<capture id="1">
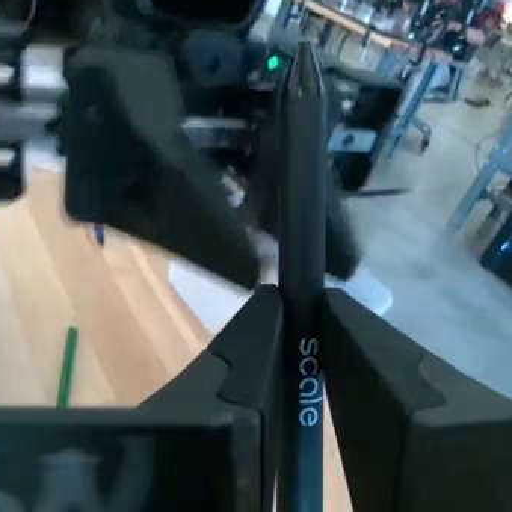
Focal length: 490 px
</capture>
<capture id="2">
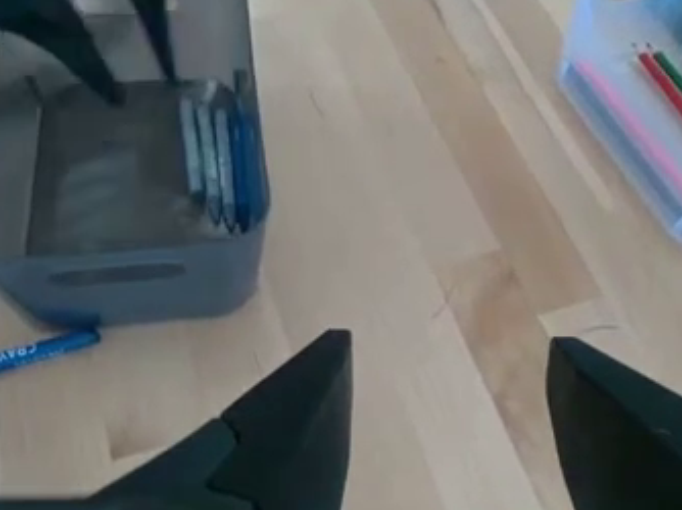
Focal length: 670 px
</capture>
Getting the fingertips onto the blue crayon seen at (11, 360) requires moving 199 millimeters to the left, 112 millimeters down and 187 millimeters forward.
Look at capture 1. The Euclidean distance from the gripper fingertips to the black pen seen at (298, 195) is 28 millimeters.
